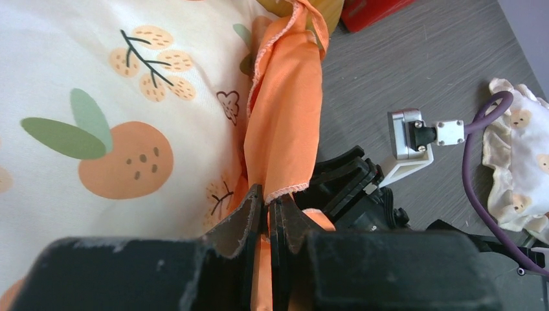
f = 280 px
the point at [306, 63] or the point at [410, 94] in front: the point at [306, 63]
distance camera to the point at [21, 162]: 164 mm
spatial distance the point at [217, 190] to the point at [172, 85]: 82 mm
the point at [431, 161] camera distance: 221 mm
the point at [172, 85] camera depth: 201 mm
direct distance the point at [431, 161]–the point at [306, 63]: 136 mm
the point at [217, 190] range from camera: 198 mm
depth of the point at [156, 151]: 191 mm
